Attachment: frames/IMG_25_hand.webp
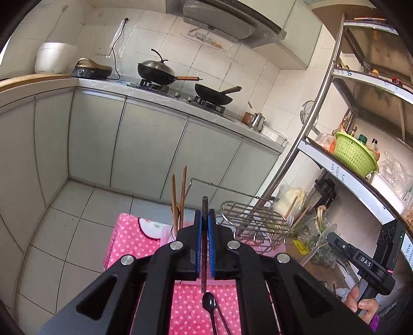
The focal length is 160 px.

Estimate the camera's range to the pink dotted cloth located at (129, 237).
36.2 centimetres.

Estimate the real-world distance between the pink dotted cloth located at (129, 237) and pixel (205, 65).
144.9 centimetres.

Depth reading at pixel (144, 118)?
84.7 centimetres.

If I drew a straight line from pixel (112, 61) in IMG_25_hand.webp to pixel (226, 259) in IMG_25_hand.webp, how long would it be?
161.7 centimetres.

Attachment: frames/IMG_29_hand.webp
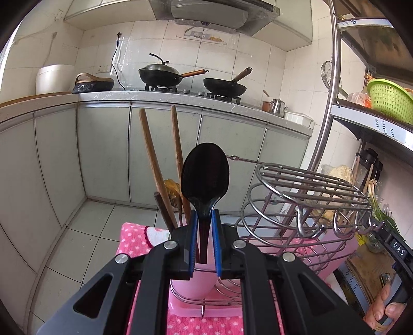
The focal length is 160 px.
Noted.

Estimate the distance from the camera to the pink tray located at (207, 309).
16.8 centimetres.

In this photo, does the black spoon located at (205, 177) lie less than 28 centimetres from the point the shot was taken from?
Yes.

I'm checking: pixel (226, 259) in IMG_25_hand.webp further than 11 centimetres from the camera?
No.

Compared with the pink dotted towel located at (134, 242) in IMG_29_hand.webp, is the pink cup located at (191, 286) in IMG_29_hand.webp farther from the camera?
No.

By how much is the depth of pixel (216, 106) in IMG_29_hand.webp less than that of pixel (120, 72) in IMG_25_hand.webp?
25.7 centimetres.

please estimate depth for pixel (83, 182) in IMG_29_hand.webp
90.1 centimetres.

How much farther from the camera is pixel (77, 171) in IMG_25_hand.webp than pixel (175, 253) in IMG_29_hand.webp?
83.5 centimetres.

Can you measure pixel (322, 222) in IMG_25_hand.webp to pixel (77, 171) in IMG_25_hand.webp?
155.8 centimetres.

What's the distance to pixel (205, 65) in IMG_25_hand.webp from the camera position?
120.4 centimetres.

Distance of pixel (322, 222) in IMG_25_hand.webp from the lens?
55.6 centimetres.

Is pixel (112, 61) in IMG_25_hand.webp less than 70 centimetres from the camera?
No.

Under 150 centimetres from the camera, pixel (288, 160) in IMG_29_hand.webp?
Yes.

